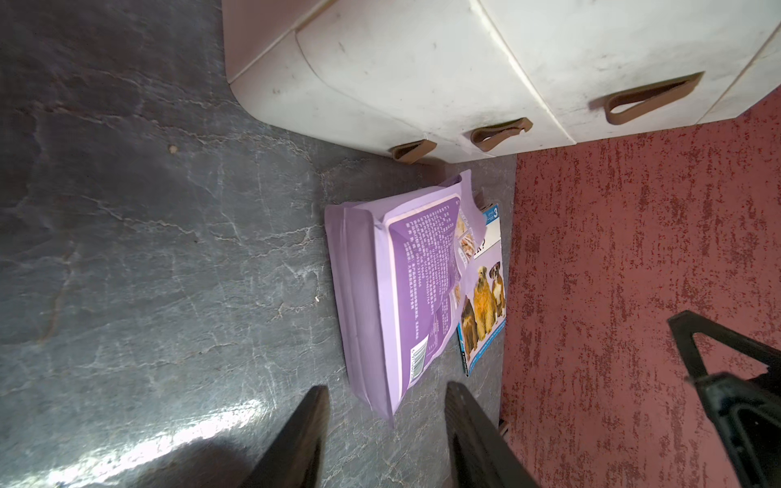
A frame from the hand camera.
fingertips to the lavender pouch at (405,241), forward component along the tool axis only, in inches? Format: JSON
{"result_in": 4.3}
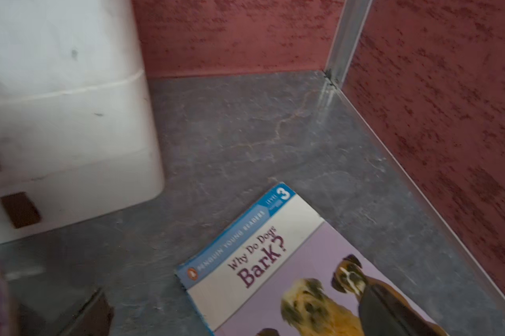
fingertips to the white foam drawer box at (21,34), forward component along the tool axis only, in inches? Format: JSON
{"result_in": 4.7}
